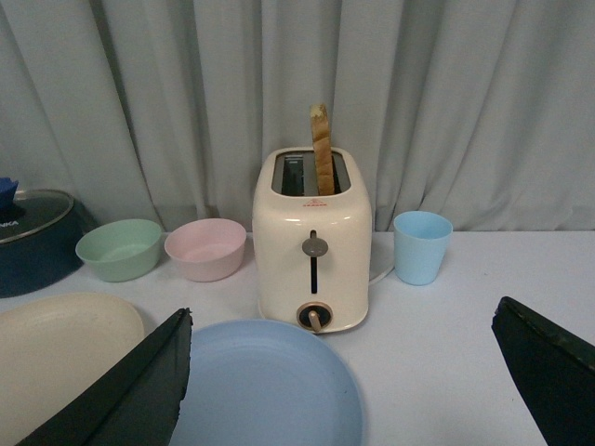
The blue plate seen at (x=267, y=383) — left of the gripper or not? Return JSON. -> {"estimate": true}
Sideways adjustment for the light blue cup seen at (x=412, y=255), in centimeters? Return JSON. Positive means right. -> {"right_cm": 14.0}
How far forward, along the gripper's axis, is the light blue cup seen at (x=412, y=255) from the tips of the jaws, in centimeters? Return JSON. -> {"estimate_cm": 32.5}
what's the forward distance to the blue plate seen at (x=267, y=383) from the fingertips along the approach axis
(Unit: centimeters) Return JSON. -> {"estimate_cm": 16.9}
